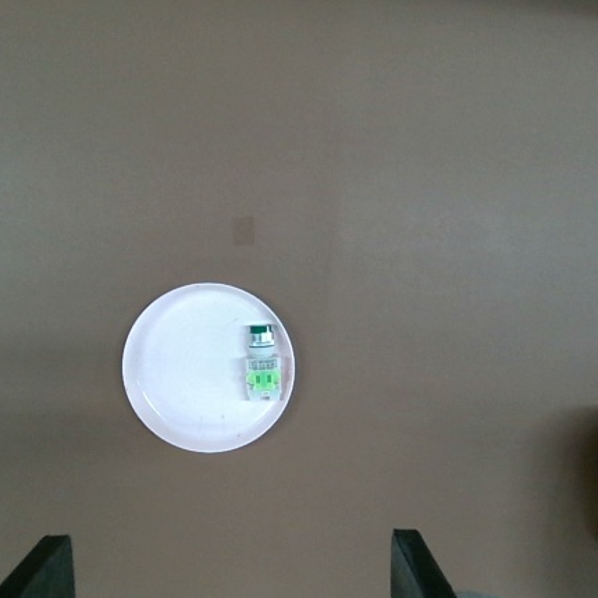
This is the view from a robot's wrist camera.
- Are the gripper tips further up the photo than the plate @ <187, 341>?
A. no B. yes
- A. no
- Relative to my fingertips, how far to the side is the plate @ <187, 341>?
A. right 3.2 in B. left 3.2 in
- B. left 3.2 in
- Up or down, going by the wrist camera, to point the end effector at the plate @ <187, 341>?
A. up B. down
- A. up
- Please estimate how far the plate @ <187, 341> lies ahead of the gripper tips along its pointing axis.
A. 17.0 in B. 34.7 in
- A. 17.0 in
